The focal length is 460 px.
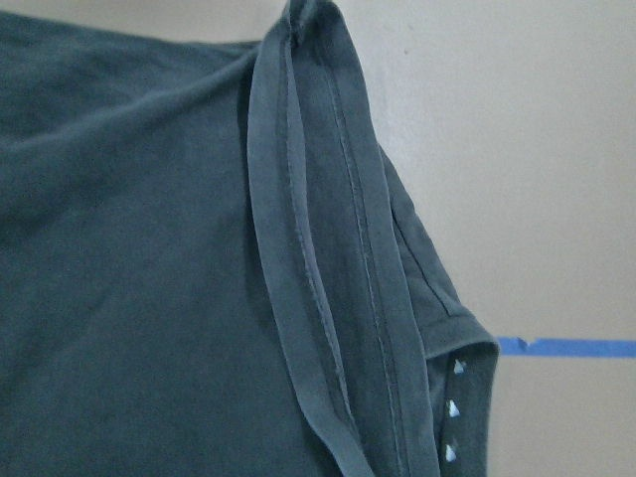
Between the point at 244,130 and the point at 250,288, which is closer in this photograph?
the point at 250,288

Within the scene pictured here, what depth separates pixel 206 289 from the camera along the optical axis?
219 mm

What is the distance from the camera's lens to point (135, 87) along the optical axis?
0.787 ft

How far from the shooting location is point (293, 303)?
227 millimetres

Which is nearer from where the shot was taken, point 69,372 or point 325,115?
point 69,372

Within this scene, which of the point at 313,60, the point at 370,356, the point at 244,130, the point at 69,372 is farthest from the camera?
the point at 313,60

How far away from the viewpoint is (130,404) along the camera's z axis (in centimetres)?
19.8

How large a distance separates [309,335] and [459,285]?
0.306 ft

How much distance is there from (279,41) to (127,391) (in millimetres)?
204

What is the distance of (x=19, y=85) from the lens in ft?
0.74

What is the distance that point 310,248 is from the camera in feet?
0.78

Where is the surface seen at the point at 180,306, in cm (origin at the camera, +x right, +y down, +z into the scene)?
(-6.5, 3.2, 21.4)

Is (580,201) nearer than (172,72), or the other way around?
(172,72)

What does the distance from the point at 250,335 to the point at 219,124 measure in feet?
0.37

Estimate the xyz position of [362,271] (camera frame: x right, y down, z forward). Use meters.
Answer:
(0.022, 0.018, 0.238)

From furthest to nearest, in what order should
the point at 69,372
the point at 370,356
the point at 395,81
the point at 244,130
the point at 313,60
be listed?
1. the point at 395,81
2. the point at 313,60
3. the point at 244,130
4. the point at 370,356
5. the point at 69,372

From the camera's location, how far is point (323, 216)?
0.24 metres

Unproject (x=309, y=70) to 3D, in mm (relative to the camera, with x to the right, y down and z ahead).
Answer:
(-6, -98, 271)

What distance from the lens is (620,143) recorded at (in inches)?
12.37

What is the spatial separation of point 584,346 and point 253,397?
188 millimetres

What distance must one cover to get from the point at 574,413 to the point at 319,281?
0.16 metres

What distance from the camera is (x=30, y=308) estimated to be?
0.653 ft

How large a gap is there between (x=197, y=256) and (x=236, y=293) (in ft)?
0.09
